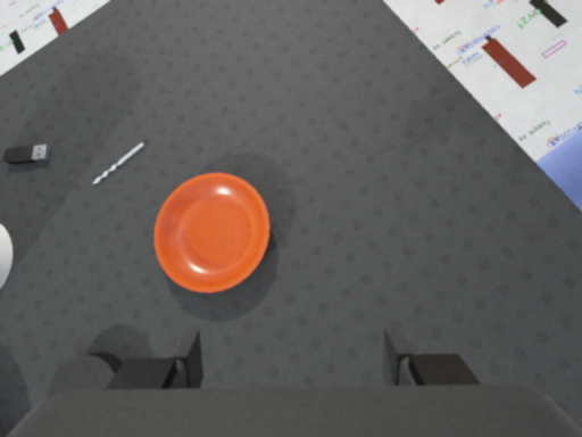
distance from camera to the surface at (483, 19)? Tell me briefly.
Maybe 0.988 m.

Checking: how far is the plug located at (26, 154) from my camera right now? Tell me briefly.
0.292 m, roughly.

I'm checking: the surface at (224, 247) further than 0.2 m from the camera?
yes

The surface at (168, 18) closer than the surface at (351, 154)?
no

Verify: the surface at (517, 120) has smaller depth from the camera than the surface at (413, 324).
no

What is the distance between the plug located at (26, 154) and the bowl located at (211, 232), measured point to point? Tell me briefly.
Looks like 0.181 m.

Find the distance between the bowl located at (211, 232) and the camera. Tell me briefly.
It's roughly 0.253 m from the lens.

